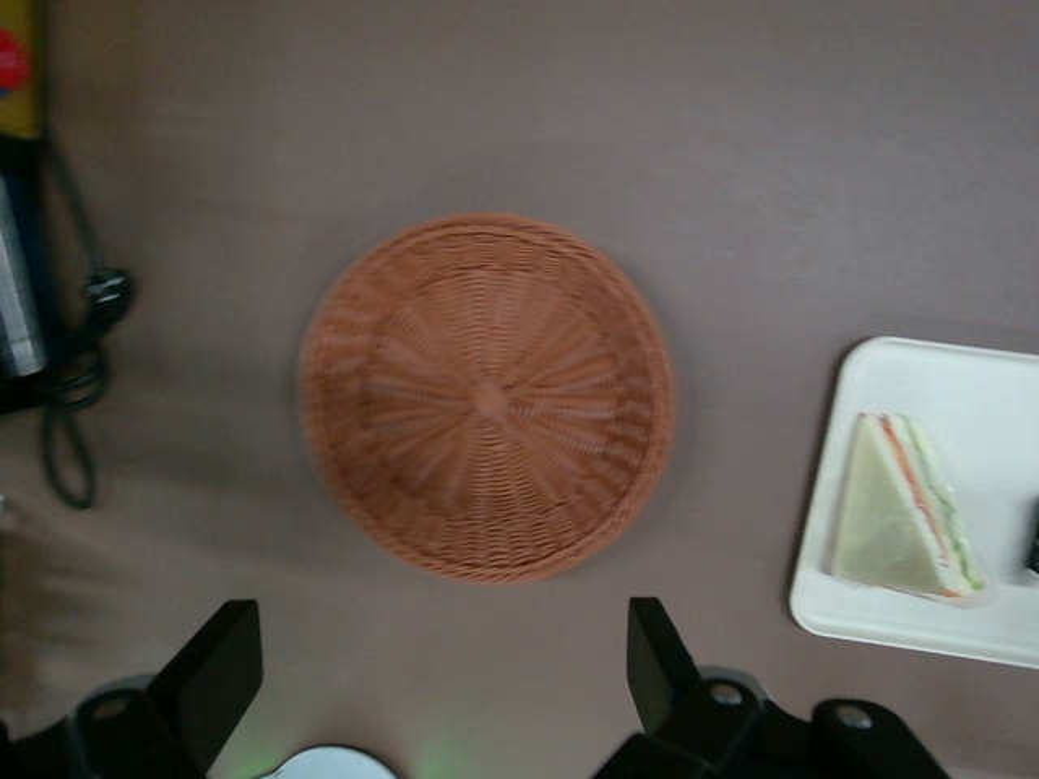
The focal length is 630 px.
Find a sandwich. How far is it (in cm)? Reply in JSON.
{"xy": [905, 512], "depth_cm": 50.8}
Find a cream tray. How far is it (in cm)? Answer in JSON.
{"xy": [991, 408], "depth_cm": 51.1}
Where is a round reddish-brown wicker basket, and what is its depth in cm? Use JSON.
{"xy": [489, 395], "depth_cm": 53.1}
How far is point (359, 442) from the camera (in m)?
0.537
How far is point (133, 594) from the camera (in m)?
0.613
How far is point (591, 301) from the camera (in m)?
0.499
